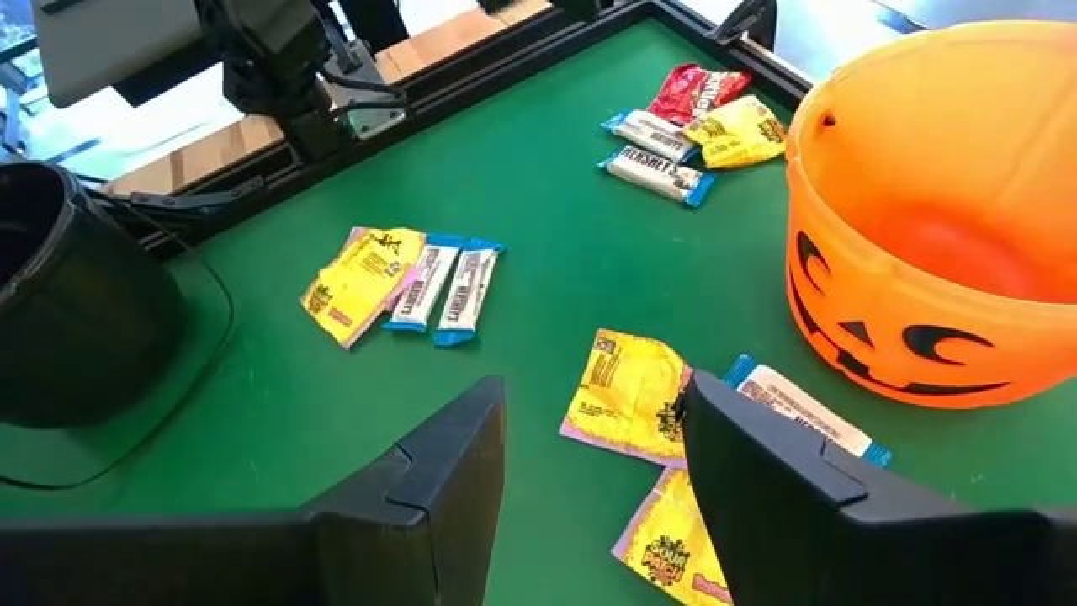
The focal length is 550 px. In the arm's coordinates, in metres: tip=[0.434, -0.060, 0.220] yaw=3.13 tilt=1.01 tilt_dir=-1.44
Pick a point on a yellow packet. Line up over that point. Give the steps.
Yellow packet: pixel (663, 547)
Going straight down, the gripper lands at: (663, 580)
Offset right in the picture ≈ 0.002 m
Offset up in the picture ≈ 0.016 m
Picture right, in the arm's axes = (cos(yaw), sin(yaw)) = (cos(3.13), sin(3.13)) = (-1.000, 0.012)
Picture up, in the arm's axes = (-sin(yaw), cos(yaw)) = (-0.012, -1.000)
Move = offset right × picture right + offset up × picture up = 0.002 × (-1.000, 0.012) + 0.016 × (-0.012, -1.000) = (-0.002, -0.016) m
New position = tip + move = (0.434, -0.060) + (-0.002, -0.016) = (0.432, -0.076) m
Distance to move = √((-0.002)² + (-0.016)²) = 0.016 m
Already lined up (within 0.02 m)? 0.016 < 0.02, so yes
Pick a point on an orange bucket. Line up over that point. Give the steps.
Orange bucket: pixel (933, 150)
Going straight down, the gripper lands at: (663, 580)
Offset right in the picture ≈ 0.186 m
Offset up in the picture ≈ 0.212 m
Picture right, in the arm's axes = (cos(yaw), sin(yaw)) = (cos(3.13), sin(3.13)) = (-1.000, 0.012)
Picture up, in the arm's axes = (-sin(yaw), cos(yaw)) = (-0.012, -1.000)
Move = offset right × picture right + offset up × picture up = 0.186 × (-1.000, 0.012) + 0.212 × (-0.012, -1.000) = (-0.189, -0.210) m
New position = tip + move = (0.434, -0.060) + (-0.189, -0.210) = (0.245, -0.270) m
Distance to move = √((-0.189)² + (-0.210)²) = 0.283 m
Already lined up (within 0.02 m)? 0.283 ≥ 0.02, so no
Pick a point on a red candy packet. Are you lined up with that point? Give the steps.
Red candy packet: pixel (697, 90)
Going straight down, the gripper lands at: (663, 580)
Offset right in the picture ≈ 0.076 m
Offset up in the picture ≈ 0.383 m
Picture right, in the arm's axes = (cos(yaw), sin(yaw)) = (cos(3.13), sin(3.13)) = (-1.000, 0.012)
Picture up, in the arm's axes = (-sin(yaw), cos(yaw)) = (-0.012, -1.000)
Move = offset right × picture right + offset up × picture up = 0.076 × (-1.000, 0.012) + 0.383 × (-0.012, -1.000) = (-0.081, -0.382) m
New position = tip + move = (0.434, -0.060) + (-0.081, -0.382) = (0.353, -0.442) m
Distance to move = √((-0.081)² + (-0.382)²) = 0.390 m
Lined up (within 0.02 m)? 0.390 ≥ 0.02, so no
